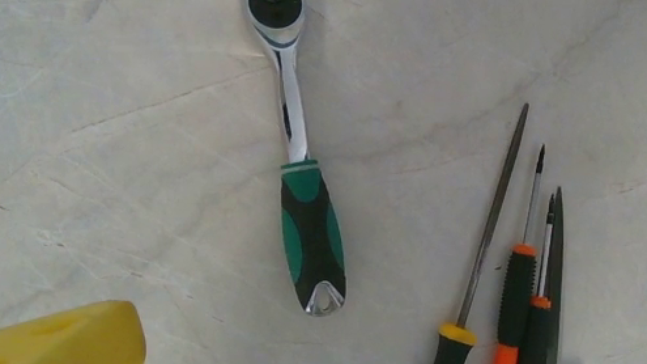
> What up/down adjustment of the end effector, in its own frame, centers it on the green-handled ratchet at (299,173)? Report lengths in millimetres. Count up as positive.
-38
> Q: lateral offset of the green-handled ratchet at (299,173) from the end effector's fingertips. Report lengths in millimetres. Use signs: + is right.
-41
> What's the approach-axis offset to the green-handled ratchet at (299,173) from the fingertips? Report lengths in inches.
4.8
